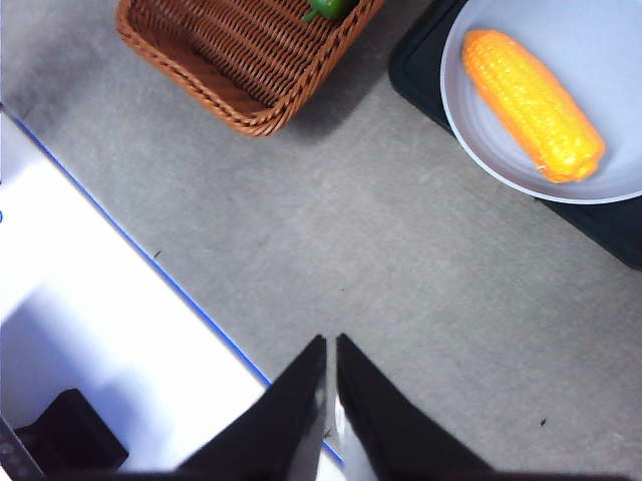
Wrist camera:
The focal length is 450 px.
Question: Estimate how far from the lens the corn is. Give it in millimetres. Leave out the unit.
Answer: 309

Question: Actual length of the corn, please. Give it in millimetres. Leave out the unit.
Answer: 138

